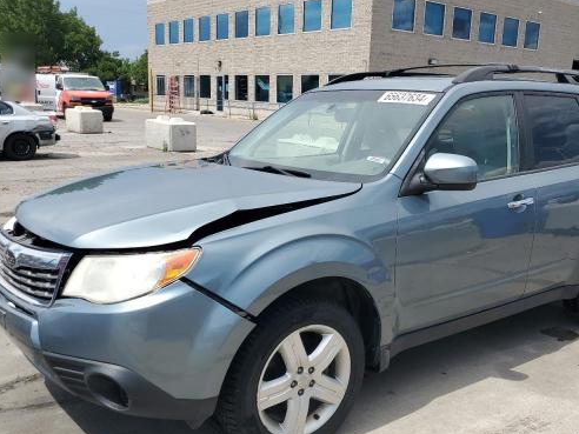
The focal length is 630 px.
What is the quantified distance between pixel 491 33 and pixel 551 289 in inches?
1445

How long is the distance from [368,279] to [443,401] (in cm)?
102

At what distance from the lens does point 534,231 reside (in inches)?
152

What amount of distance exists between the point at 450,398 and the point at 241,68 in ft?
128

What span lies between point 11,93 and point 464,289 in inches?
1062

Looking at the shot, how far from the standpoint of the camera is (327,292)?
3077mm

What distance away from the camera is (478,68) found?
3.90 m

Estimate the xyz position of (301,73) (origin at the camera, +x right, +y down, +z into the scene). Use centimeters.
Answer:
(72, -814, 3631)

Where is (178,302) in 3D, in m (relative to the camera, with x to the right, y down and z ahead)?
(-0.43, 0.34, 2.49)

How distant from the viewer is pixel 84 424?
10.6ft

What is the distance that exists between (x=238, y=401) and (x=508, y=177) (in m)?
2.18

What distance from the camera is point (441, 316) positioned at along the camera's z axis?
349 centimetres

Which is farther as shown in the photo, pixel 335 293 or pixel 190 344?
pixel 335 293

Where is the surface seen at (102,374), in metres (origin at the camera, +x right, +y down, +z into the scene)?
(-0.73, 0.62, 2.51)

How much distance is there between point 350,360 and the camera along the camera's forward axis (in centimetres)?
305

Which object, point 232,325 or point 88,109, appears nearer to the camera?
point 232,325

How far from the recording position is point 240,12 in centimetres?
4053

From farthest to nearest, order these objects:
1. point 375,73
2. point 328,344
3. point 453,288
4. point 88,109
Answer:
point 88,109, point 375,73, point 453,288, point 328,344

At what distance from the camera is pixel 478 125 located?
147 inches

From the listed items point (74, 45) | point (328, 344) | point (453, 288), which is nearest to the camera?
point (328, 344)

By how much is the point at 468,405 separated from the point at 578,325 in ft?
5.99

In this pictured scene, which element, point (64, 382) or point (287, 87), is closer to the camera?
point (64, 382)

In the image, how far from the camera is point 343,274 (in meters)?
2.92
